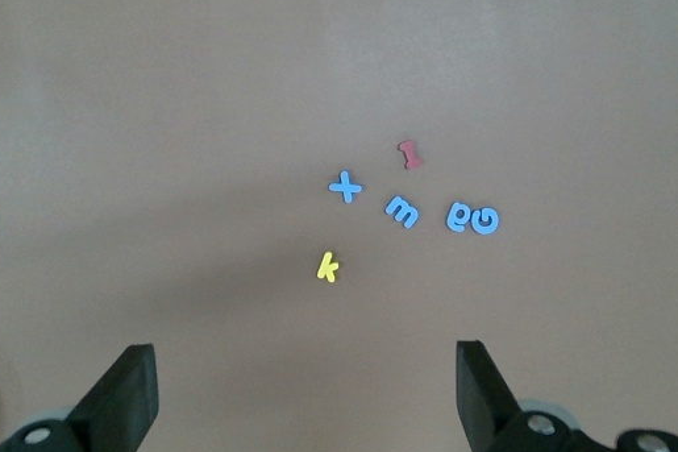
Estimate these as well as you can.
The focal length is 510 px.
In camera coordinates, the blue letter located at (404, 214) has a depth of 59.6 centimeters.
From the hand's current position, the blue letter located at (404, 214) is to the right.
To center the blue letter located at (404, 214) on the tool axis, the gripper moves 8.9 centimeters to the right and 4.9 centimeters down.
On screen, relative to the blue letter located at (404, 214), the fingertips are lower.
